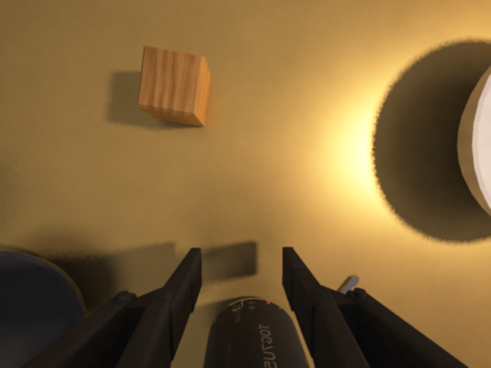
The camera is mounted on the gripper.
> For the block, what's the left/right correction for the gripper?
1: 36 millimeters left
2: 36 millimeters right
1
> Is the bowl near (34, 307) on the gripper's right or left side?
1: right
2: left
2
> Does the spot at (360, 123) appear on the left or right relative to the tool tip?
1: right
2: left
1
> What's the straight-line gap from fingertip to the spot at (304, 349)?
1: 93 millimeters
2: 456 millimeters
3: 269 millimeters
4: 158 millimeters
1
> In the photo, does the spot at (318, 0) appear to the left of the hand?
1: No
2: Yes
1
